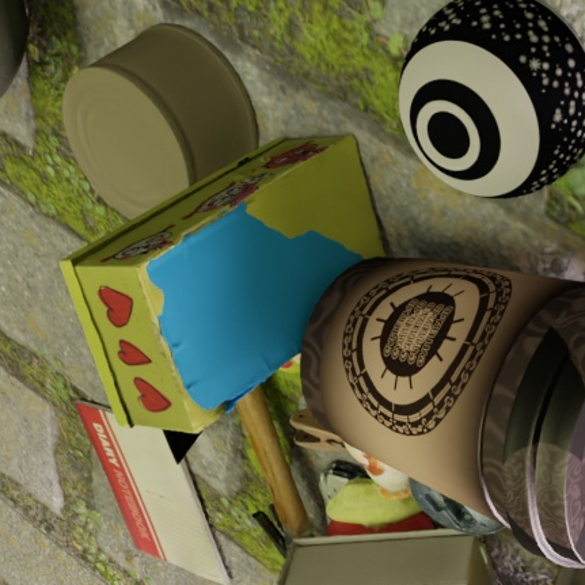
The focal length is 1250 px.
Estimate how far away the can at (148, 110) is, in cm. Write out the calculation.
Opposite edges: (74, 158), (235, 68)
Actual span: about 13.4 cm
Apparent span = sqrt((235 - 74)^2 + (158 - 68)^2) = 184 px
Distance from the camera = focal length * actual span / apparent span = 1250 * 13.4 / 184 = 91.0 cm
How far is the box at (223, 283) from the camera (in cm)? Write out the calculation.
Opposite edges: (96, 365), (374, 207)
Actual span: about 21.0 cm
Apparent span = sqrt((374 - 96)^2 + (365 - 207)^2) = 320 px
Distance from the camera = focal length * actual span / apparent span = 1250 * 21.0 / 320 = 82.0 cm
